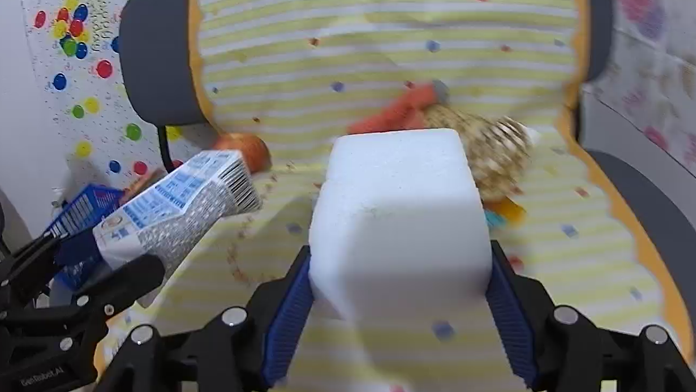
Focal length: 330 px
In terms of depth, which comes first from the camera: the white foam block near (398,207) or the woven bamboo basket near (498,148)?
white foam block

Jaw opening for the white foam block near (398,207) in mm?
68

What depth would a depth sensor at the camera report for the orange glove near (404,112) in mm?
426

